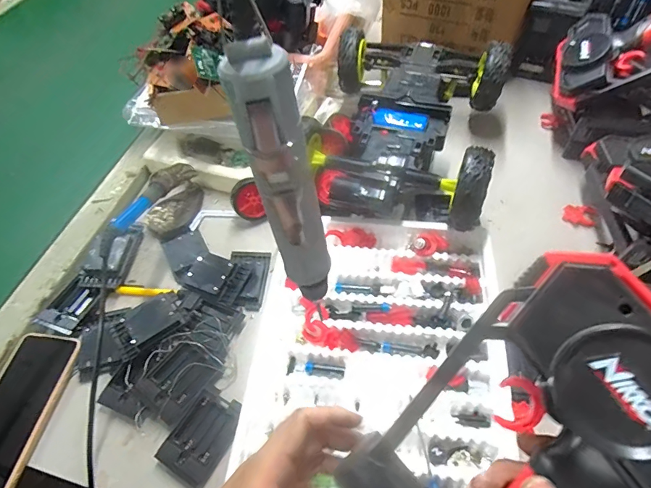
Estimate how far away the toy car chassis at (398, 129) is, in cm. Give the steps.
Edges: (418, 41), (395, 217)
Physical size across the view ≈ 24.6 cm
Apparent size = √((418 - 395)² + (217 - 41)²) = 177 px
Focal length ≈ 410 px
Depth = focal length × physical size / apparent size = 410 × 24.6 / 177 = 57.0 cm
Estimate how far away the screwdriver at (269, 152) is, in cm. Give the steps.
Edges: (251, 38), (306, 299)
Physical size across the view ≈ 16.1 cm
Apparent size = √((306 - 251)² + (299 - 38)²) = 267 px
Depth = focal length × physical size / apparent size = 410 × 16.1 / 267 = 24.7 cm
